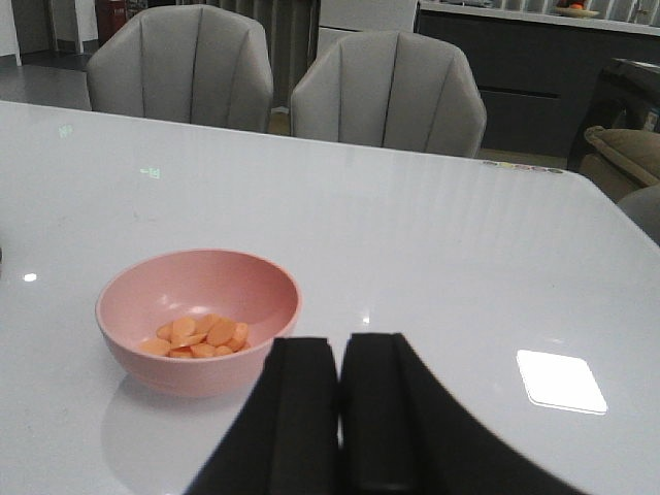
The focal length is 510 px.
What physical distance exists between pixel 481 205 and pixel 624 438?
40.6cm

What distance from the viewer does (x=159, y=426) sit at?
32.2 cm

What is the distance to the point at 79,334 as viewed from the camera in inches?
15.39

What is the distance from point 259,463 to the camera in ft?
0.237

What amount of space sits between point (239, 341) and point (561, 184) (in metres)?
0.668

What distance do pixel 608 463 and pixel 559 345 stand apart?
0.122 meters

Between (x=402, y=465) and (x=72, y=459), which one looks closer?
(x=402, y=465)

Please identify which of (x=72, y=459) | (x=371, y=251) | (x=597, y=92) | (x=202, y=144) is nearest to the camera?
(x=72, y=459)

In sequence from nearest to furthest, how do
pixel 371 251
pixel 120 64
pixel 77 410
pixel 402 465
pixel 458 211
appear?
1. pixel 402 465
2. pixel 77 410
3. pixel 371 251
4. pixel 458 211
5. pixel 120 64

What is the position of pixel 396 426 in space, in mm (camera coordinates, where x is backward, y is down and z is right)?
(-81, 30, 11)

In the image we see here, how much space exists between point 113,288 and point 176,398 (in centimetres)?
8.8

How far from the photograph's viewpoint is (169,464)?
298 millimetres

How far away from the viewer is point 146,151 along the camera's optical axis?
0.780 meters

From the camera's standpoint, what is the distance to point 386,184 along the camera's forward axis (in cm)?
75.4

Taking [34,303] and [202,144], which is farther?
[202,144]

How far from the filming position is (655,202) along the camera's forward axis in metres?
0.708

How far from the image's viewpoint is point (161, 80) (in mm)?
1372

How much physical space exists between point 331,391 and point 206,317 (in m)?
0.312

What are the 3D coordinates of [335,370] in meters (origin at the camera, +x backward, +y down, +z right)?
(-0.097, 0.026, 0.002)

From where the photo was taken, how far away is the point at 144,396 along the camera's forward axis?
0.343m

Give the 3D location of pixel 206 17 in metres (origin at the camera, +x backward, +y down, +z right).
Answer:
(-1.377, -0.589, -0.323)

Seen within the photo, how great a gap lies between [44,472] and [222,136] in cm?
67.1

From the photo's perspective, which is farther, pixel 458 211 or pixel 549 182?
pixel 549 182
